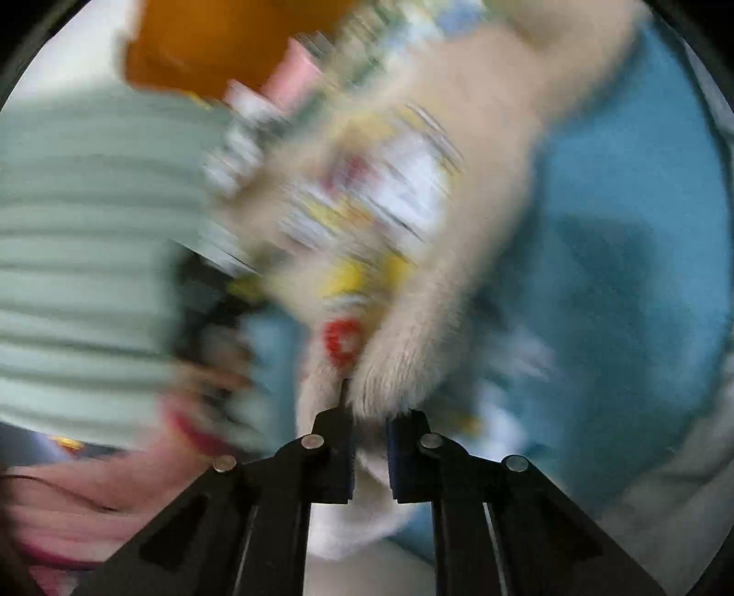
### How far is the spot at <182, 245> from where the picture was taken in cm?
112 cm

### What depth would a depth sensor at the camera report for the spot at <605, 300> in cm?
11 cm

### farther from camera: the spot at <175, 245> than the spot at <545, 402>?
Yes

